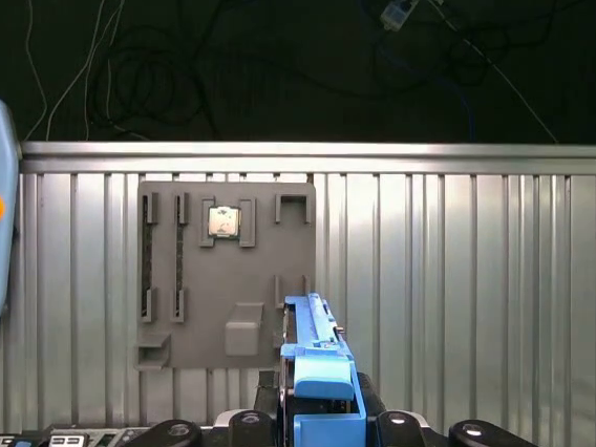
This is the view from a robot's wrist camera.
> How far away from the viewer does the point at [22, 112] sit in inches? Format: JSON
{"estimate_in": 52}
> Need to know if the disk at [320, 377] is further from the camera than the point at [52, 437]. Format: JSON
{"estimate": false}
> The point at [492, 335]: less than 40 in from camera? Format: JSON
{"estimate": true}
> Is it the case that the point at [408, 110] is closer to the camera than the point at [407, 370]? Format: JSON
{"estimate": false}
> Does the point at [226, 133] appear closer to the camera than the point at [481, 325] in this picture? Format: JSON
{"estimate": false}
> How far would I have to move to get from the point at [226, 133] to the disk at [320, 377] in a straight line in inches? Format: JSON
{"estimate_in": 51}
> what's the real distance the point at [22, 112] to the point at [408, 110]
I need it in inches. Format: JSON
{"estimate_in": 49}
